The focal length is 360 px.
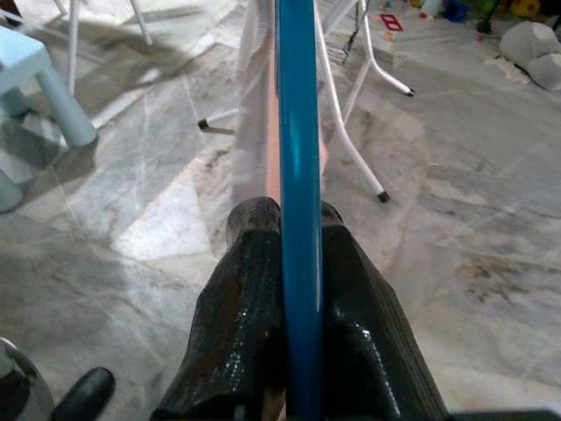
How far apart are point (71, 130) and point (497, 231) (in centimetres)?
121.7

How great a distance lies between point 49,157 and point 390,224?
3.148ft

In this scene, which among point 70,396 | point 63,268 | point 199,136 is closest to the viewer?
point 70,396

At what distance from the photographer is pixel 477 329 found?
829 millimetres

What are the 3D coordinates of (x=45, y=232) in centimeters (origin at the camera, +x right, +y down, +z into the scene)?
(-57.0, 6.4, 85.5)

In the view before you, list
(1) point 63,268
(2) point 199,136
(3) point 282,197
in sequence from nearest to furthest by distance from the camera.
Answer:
(3) point 282,197 → (1) point 63,268 → (2) point 199,136

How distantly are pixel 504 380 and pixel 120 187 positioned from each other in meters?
1.026

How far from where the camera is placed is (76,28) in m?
1.018

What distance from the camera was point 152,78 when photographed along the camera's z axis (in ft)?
4.006

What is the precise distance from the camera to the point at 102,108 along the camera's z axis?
3.651 ft

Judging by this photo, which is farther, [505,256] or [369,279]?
[505,256]

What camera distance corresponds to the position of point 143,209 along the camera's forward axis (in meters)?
0.917

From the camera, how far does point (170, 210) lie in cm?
92.2

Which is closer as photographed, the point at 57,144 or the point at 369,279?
the point at 369,279

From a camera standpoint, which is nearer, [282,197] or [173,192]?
[282,197]

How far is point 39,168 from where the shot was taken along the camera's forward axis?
955 mm

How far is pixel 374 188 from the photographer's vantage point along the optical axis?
0.995 m

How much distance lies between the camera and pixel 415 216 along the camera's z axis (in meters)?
0.998

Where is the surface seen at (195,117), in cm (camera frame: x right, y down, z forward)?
(-27.1, -28.6, 113.4)

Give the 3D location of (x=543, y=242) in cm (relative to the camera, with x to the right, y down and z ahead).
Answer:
(74.0, 10.1, 99.8)

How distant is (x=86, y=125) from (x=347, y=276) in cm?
110.1

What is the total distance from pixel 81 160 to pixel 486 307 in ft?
3.712

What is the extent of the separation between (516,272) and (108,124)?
1.229m
